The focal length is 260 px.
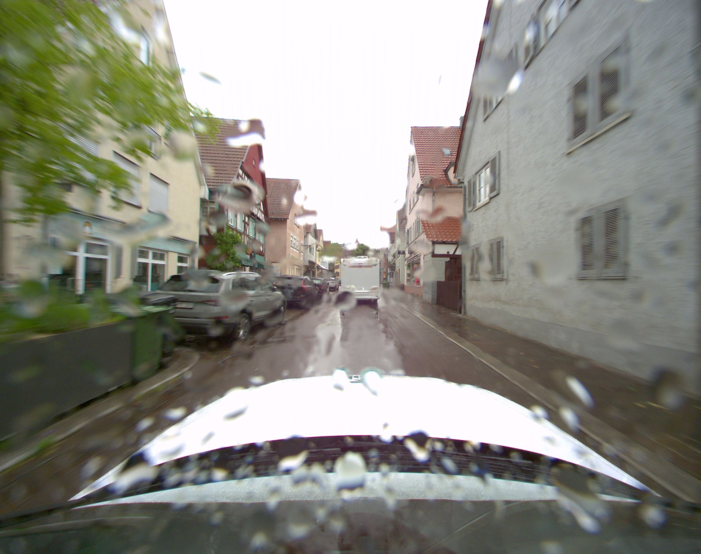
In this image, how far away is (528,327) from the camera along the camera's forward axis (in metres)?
6.34

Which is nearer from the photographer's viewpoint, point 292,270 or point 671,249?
point 671,249

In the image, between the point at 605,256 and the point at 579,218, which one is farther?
the point at 579,218

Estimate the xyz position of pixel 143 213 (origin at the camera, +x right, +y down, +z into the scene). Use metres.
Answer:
(-7.64, -2.21, 9.46)

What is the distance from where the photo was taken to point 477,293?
9078mm

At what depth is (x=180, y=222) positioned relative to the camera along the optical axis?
38.8ft

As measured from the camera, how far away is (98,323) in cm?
317

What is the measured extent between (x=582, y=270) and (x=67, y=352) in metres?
7.54

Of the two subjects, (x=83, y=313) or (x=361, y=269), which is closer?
(x=83, y=313)

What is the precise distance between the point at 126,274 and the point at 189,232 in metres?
4.27

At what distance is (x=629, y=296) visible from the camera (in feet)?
13.0

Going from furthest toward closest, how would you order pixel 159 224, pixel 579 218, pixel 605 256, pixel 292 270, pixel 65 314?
pixel 292 270 > pixel 159 224 > pixel 579 218 > pixel 605 256 > pixel 65 314

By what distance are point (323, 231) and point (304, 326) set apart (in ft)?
141

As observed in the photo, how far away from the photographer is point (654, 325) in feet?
12.0

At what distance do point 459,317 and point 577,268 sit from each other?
4.66m

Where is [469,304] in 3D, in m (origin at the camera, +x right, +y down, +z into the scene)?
(4.20, 1.06, 9.67)

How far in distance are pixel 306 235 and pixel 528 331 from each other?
33.2 metres

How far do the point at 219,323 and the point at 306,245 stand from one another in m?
29.0

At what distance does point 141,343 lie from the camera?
371cm

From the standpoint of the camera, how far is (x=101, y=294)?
10.8 feet

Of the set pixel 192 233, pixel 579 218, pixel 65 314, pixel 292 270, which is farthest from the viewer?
pixel 292 270

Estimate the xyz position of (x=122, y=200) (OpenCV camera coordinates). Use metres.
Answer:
(-3.01, -0.96, 3.39)

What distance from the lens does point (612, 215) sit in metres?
4.29
